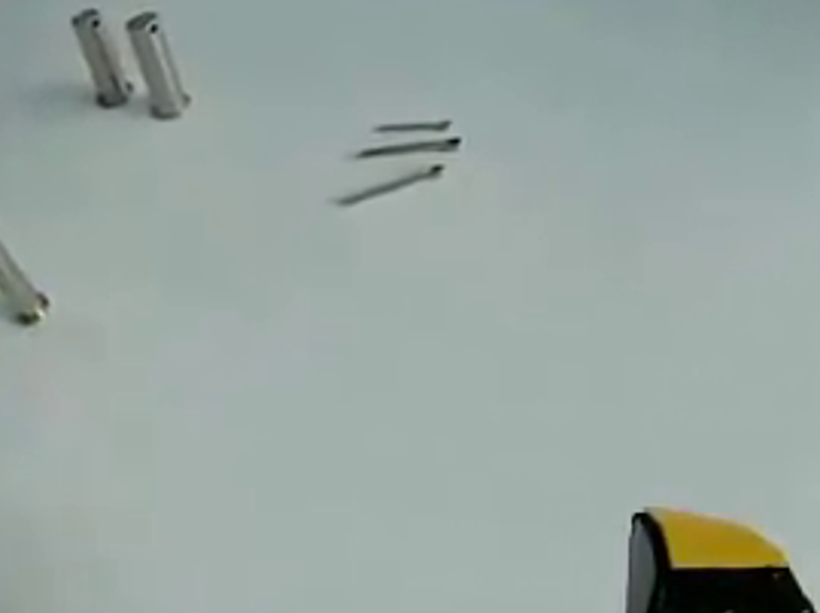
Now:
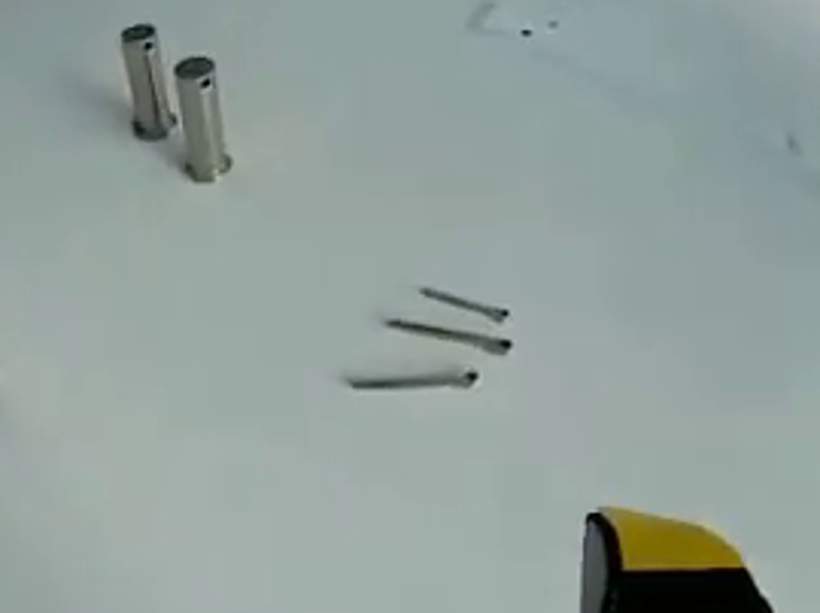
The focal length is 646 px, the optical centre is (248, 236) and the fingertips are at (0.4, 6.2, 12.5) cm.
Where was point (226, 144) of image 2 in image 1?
[182, 85]
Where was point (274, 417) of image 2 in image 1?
[288, 243]
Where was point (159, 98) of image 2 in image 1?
[115, 68]
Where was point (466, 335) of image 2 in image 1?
[422, 144]
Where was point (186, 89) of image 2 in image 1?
[140, 40]
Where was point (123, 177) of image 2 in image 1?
[101, 133]
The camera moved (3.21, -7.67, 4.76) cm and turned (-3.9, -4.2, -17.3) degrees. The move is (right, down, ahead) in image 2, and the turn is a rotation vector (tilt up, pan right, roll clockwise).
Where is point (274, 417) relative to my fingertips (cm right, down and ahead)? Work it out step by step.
Same point in image 1: (288, 243)
Lens distortion: small
With the camera's turn undone = (288, 243) rotated by (3.9, 4.2, 17.3) degrees = (338, 218)
Disparity in y = 218 − 417 = -199 px
Pixels from centre = 218 − 236 = -18 px
Depth = (focal length × move down − pixels from centre × move ahead) / disparity = (646 × (-7.67) − (-18) × 4.76) / (-199) = (-4954.82 − (-85.68)) / (-199) = -4869.14 / (-199) = 24.5 cm
Right of the camera ≈ 1.0 cm
Down from the camera ≈ 7.0 cm
From the fingertips = (right, down, depth) − fingertips = (1.0, 7.0, 24.5) − (0.4, 6.2, 12.5) = (0.6, 0.8, 12.0) cm
Between the fingers? no
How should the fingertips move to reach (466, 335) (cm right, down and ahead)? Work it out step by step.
Same point in image 1: (422, 144)
Lens distortion: small
With the camera's turn undone = (422, 144) rotated by (3.9, 4.2, 17.3) degrees = (502, 162)
Disparity in y = 162 − 335 = -173 px
Pixels from centre = 162 − 236 = -74 px
Depth = (focal length × move down − pixels from centre × move ahead) / disparity = (646 × (-7.67) − (-74) × 4.76) / (-173) = (-4954.82 − (-352.24)) / (-173) = -4602.58 / (-173) = 26.6 cm
Right of the camera ≈ 9.4 cm
Down from the camera ≈ 4.3 cm
From the fingertips = (right, down, depth) − fingertips = (9.4, 4.3, 26.6) − (0.4, 6.2, 12.5) = (9.0, -1.9, 14.1) cm
Between the fingers? no
